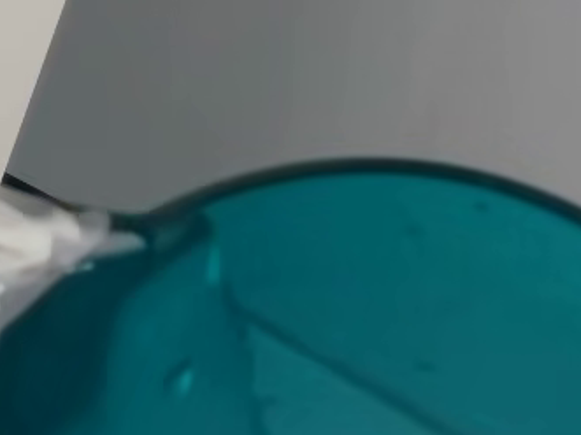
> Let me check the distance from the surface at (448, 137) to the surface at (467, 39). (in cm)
3.8 cm
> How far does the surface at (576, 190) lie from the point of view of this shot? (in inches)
15.6 in
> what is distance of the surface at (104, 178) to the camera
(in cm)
45.4 cm
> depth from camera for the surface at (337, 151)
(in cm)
42.5 cm
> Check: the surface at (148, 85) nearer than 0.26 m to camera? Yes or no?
no
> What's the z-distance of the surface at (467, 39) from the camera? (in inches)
15.9 in
